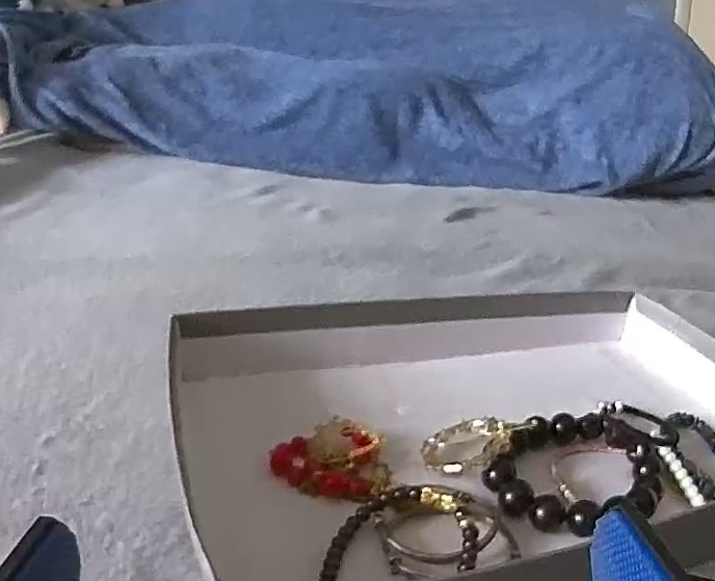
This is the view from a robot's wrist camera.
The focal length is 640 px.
1. what is distance of the spot at pixel (365, 73) to the camera
I need it in inches. Round it.
40 in
2. Compute the depth of the spot at pixel (493, 125) in camera coordinates. I need it in inches. Round it.
41 in
3. How far does the spot at pixel (493, 125) sit from the spot at pixel (655, 172) in inches? Round it.
11 in
